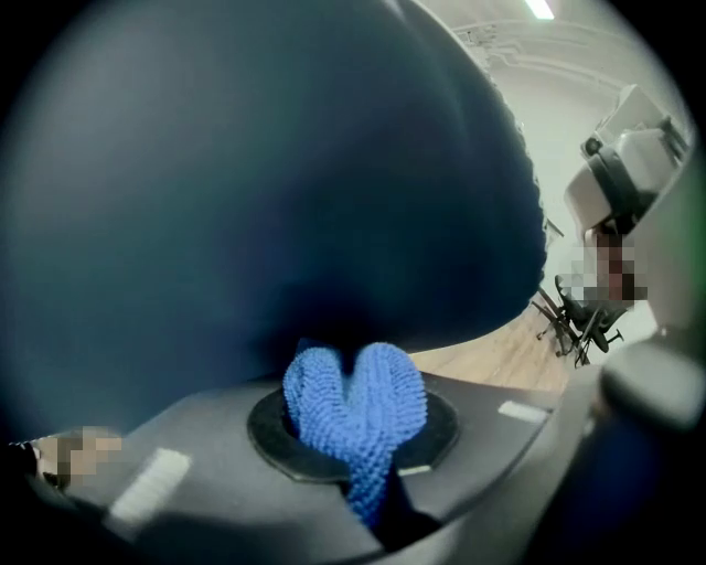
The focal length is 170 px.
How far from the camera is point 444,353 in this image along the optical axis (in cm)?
73.4
